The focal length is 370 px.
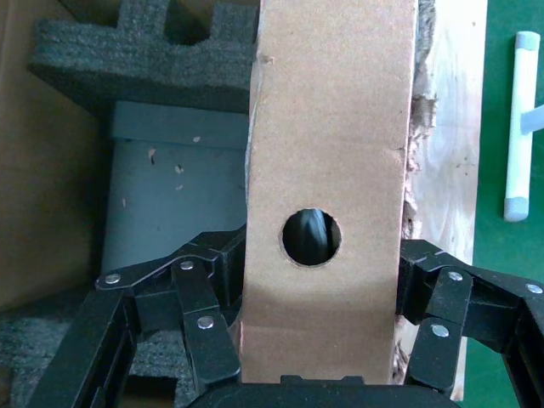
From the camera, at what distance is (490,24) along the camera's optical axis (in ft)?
3.14

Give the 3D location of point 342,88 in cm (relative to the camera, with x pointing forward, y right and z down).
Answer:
(11.6, 2.2, -3.6)

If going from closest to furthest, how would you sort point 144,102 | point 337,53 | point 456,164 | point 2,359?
point 337,53 → point 2,359 → point 144,102 → point 456,164

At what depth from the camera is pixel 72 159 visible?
0.41 meters

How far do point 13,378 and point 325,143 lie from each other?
0.39 meters

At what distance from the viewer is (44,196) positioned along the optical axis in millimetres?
377

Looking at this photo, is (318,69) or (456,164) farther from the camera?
(456,164)

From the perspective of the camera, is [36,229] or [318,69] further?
[36,229]

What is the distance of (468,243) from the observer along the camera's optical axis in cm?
89.8

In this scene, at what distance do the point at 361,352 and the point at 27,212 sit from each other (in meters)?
0.35

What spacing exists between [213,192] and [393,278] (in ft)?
1.08

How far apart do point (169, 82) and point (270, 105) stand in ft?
0.78

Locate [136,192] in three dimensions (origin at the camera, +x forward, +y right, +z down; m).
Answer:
(0.423, -0.153, -0.013)

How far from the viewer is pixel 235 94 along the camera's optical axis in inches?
13.46

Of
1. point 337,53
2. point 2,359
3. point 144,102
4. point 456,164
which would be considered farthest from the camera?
point 456,164

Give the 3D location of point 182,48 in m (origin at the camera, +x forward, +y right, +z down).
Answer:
(0.323, -0.077, -0.135)

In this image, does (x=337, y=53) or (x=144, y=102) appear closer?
(x=337, y=53)

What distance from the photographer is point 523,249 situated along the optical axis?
987 millimetres

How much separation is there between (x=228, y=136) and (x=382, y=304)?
0.32m

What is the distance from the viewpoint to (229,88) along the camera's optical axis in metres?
0.33

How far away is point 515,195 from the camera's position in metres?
0.96

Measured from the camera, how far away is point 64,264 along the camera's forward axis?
1.355 ft

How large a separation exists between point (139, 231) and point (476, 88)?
2.820 ft
